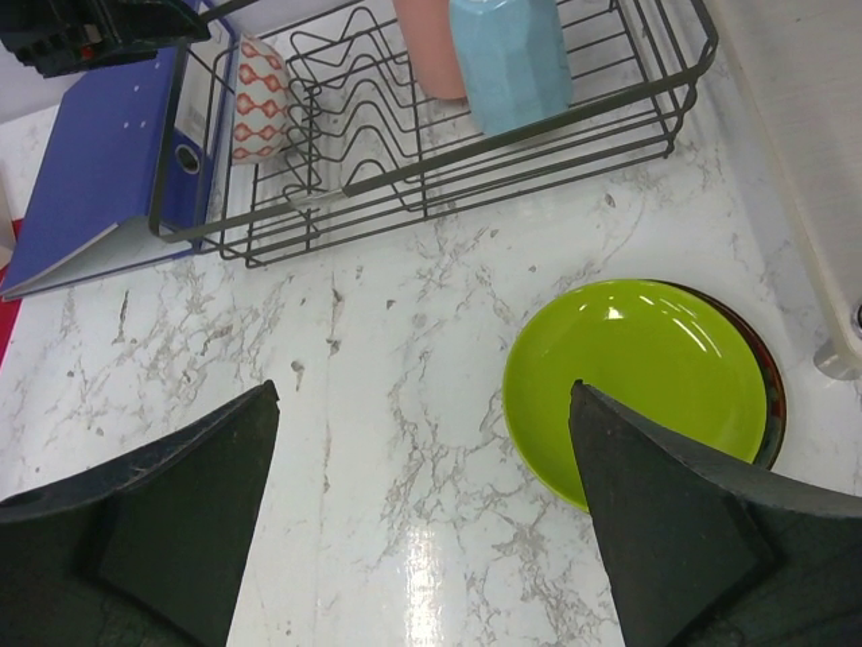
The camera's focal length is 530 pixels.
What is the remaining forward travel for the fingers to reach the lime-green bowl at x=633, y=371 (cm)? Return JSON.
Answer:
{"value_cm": 11.6}
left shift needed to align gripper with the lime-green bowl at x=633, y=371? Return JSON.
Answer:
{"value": false}
